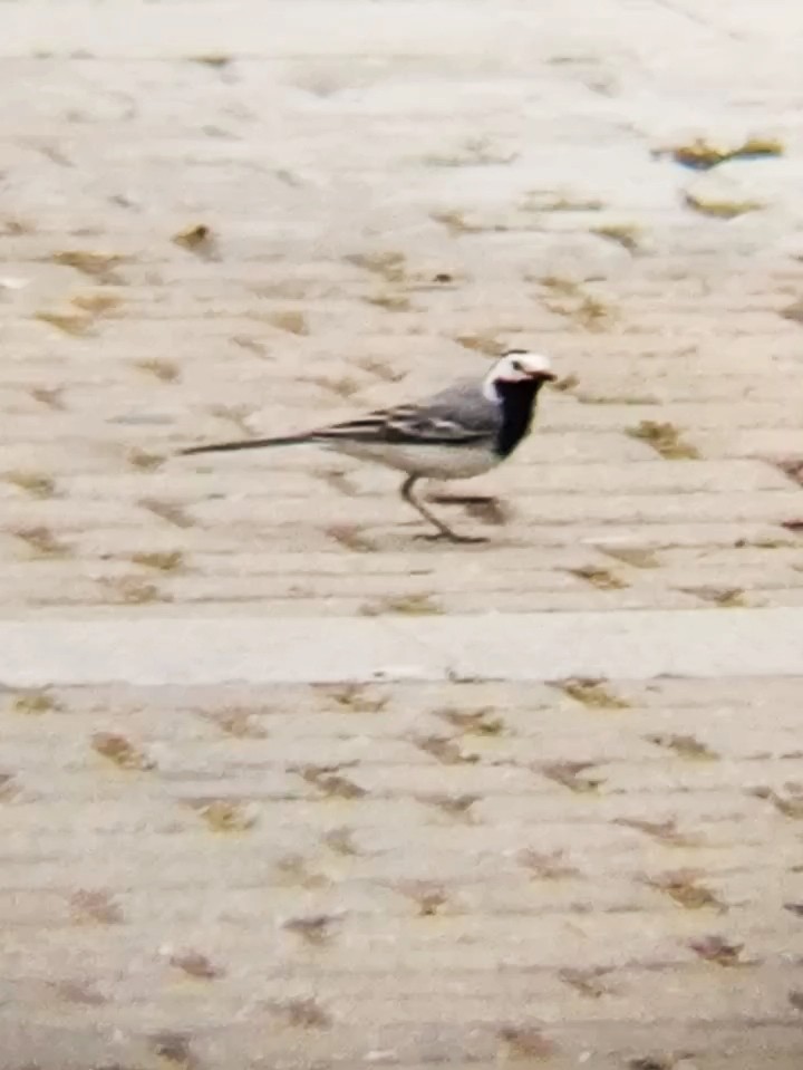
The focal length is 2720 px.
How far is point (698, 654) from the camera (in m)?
1.19
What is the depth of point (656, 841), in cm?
114.2
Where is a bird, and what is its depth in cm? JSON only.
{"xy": [434, 430], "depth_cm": 122.7}
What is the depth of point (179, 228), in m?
1.31
